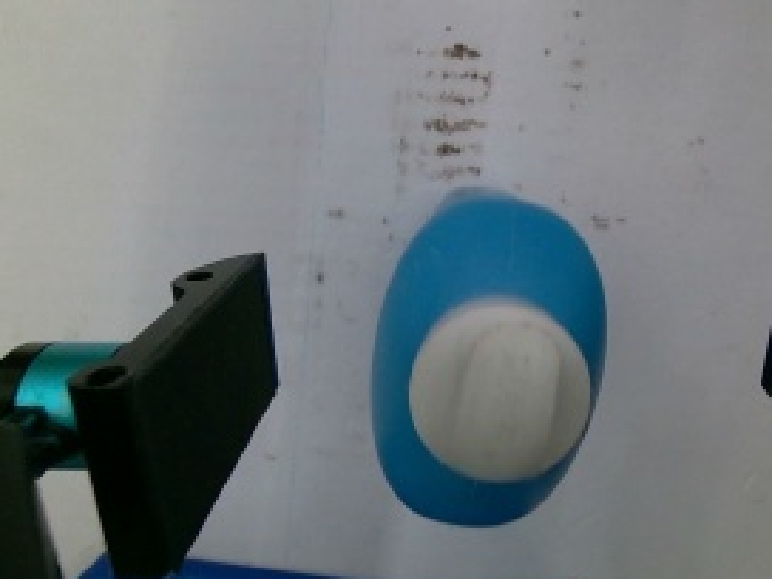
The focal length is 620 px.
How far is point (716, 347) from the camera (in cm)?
30.4
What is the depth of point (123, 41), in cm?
28.1
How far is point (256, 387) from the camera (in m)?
0.101
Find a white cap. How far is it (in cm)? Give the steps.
Location: (500, 378)
Edges: (434, 328), (561, 454)
Size in the image = sqrt((561 - 434)^2 + (454 - 328)^2) = 179 px
Real size: about 3.2 cm
Depth = focal length * real size / size in the image = 620 * 3.2 / 179 = 11.1 cm
